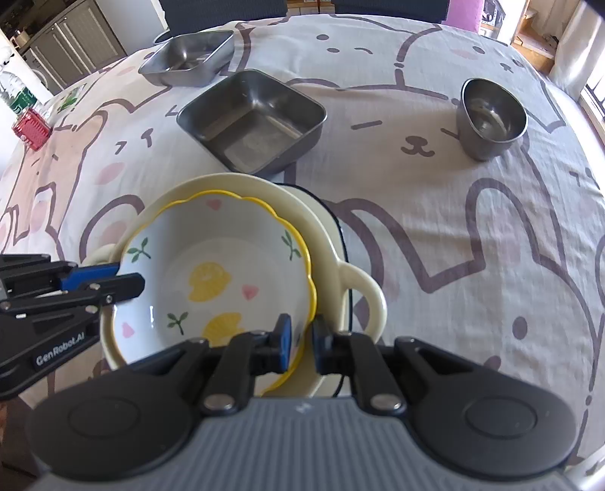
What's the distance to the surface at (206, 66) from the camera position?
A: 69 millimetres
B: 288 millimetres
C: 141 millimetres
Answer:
B
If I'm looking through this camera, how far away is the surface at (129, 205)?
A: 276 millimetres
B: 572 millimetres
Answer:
A
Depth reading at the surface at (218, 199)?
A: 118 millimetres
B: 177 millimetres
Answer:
B
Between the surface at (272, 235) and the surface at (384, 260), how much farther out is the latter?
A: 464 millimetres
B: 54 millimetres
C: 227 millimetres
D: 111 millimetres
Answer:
B
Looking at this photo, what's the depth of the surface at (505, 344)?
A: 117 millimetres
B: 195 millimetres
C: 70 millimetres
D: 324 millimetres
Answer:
B
